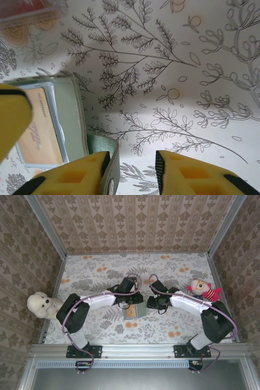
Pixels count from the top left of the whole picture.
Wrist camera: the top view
> How far back is the point at x=156, y=123 relative to the point at x=86, y=176, as seen by the camera? Report lengths in cm.
Estimated 8 cm.
> In this picture, how far from the camera is the tan card near x=41, y=130? Report lengths in cm.
About 17 cm.
> From where this photo was taken, how far away is the point at x=67, y=74? Report lengths in cm.
Depth: 16 cm.
> Check which of the point at x=188, y=94 and the point at x=152, y=182 is farther from the camera.
the point at x=152, y=182
> Checking: how far is the point at x=3, y=107 from my camera right now? Report lengths in cm.
I'd say 7 cm.
> How far does the camera sit from the point at x=170, y=127? Report lengths in cm.
It's about 14 cm away.
